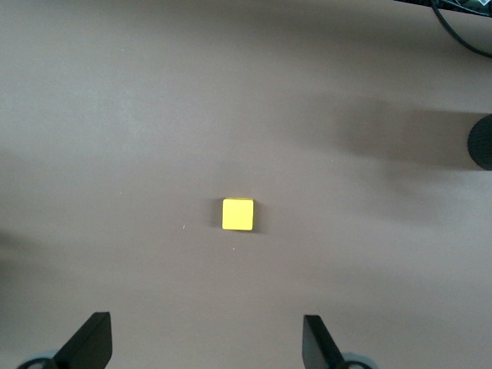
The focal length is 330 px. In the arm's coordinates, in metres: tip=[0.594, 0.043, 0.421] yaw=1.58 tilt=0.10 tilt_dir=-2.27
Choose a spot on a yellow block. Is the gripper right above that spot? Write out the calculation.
Yellow block: at (238, 214)
Going straight down, the gripper lands at: (240, 228)
Error right in the image ≈ -0.003 m
Error up in the image ≈ 0.023 m
Image right, in the arm's axes = (cos(yaw), sin(yaw)) = (cos(1.58), sin(1.58)) = (-0.009, 1.000)
Image up, in the arm's axes = (-sin(yaw), cos(yaw)) = (-1.000, -0.009)
Move = error right × image right + error up × image up = -0.003 × (-0.009, 1.000) + 0.023 × (-1.000, -0.009) = (-0.023, -0.003) m
New position = tip + move = (0.594, 0.043) + (-0.023, -0.003) = (0.571, 0.040) m
Distance to move = √((-0.023)² + (-0.003)²) = 0.023 m
Lined up (within 0.02 m)? 0.023 ≥ 0.02, so no
